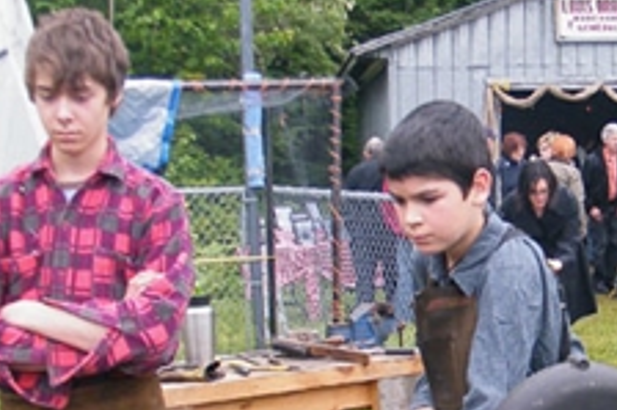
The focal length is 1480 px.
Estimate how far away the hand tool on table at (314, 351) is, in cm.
494.9
